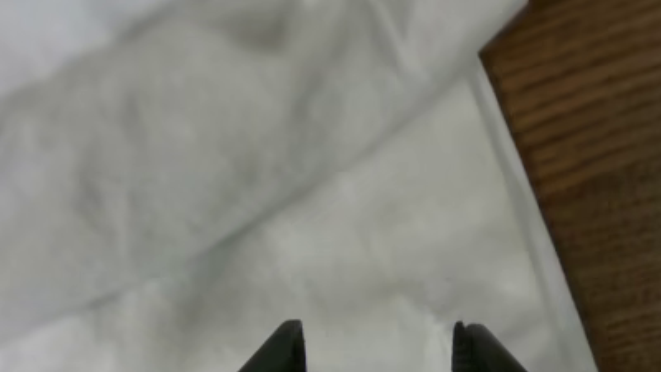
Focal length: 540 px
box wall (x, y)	not in the image
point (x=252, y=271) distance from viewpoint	13.6cm
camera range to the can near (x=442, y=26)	not found
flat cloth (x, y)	(x=116, y=103)
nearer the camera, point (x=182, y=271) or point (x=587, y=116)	point (x=587, y=116)
